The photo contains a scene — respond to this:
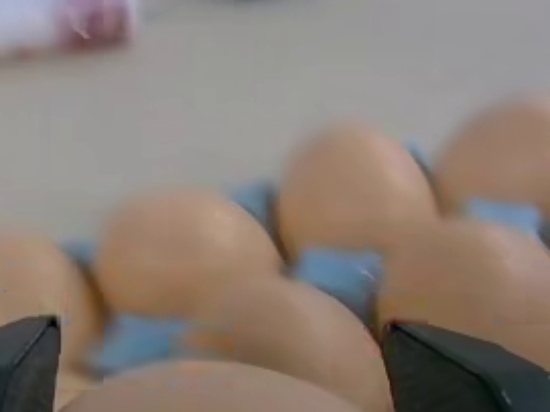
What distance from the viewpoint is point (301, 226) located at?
23.9 centimetres

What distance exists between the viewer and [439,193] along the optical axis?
0.851ft

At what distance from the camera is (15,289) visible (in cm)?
18.8

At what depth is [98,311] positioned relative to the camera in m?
0.204

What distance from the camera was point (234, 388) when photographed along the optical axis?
7.6cm

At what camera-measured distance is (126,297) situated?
206 millimetres

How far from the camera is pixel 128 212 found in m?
0.222

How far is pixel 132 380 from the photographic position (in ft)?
0.259

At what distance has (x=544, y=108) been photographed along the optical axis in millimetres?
255
